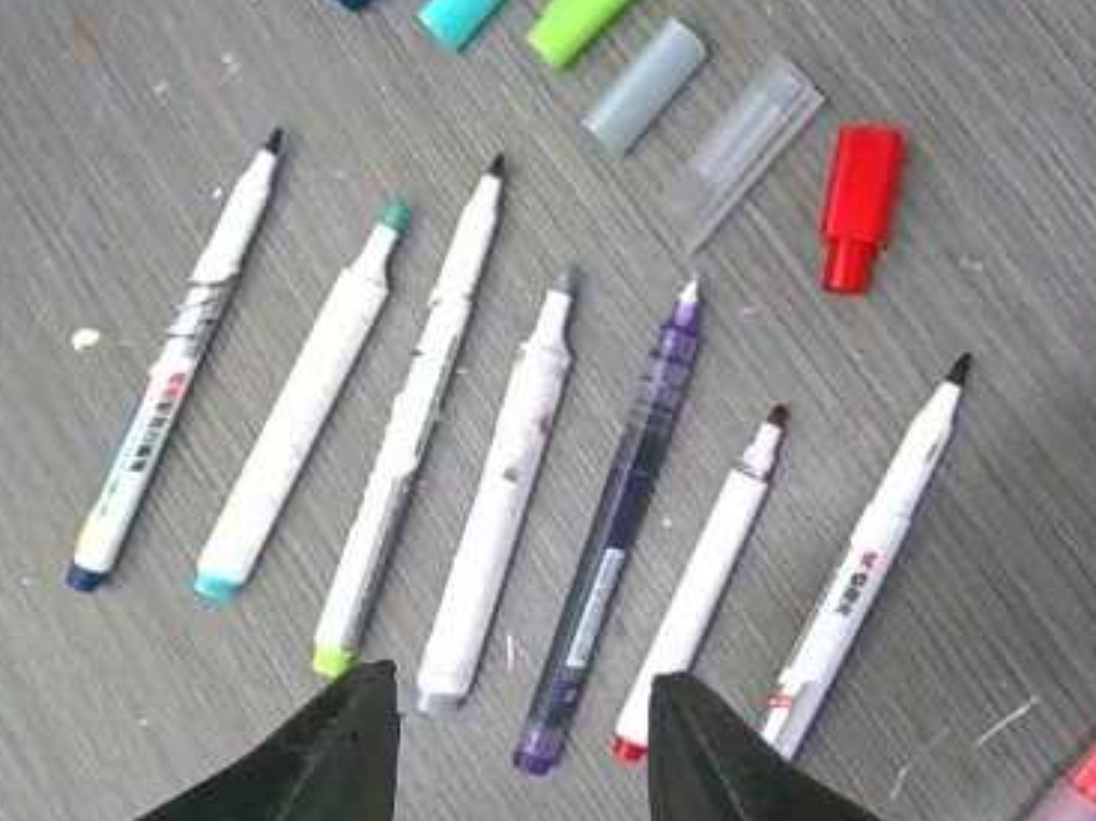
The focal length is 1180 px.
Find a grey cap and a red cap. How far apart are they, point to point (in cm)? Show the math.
Grey cap: at (667, 61), depth ≈ 25.8 cm
Red cap: at (867, 153), depth ≈ 24.3 cm
Gap across the image ≈ 4.7 cm
Depth gap = 25.8 − 24.3 = 1.5 cm
Total distance = √(gap across the image² + depth gap²) = √(4.7² + 1.5²) = 4.9 cm
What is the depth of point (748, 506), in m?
0.260
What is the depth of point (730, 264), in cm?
26.4
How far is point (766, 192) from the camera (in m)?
0.261
